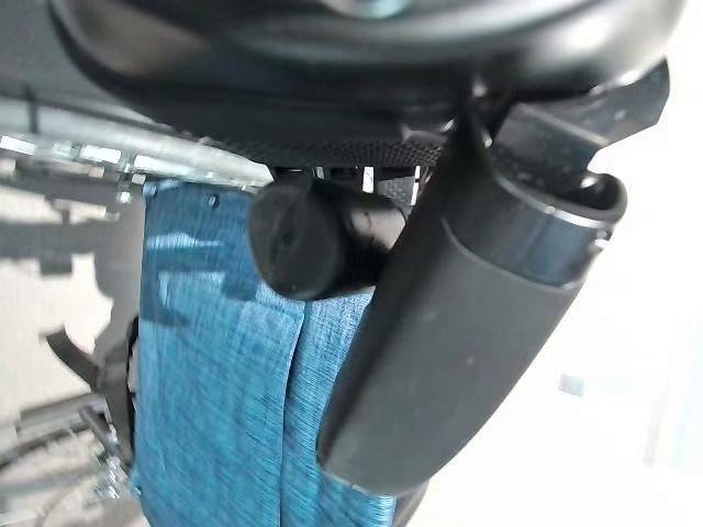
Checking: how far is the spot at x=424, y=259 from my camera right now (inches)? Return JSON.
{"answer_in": 2.4}

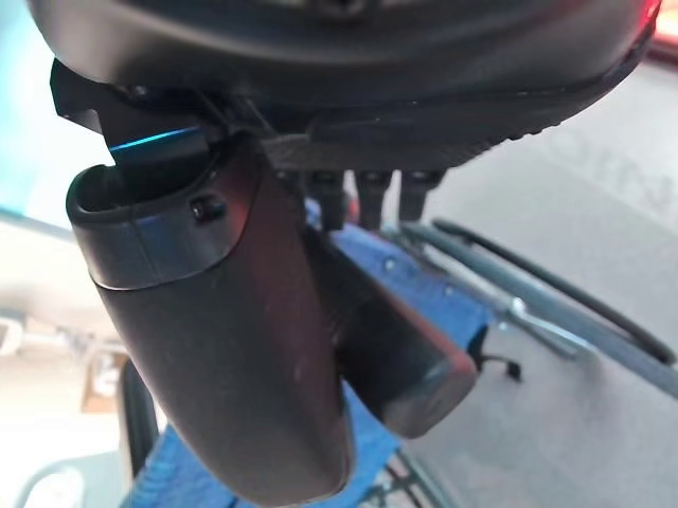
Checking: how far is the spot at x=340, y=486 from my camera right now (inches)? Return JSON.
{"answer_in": 3.3}

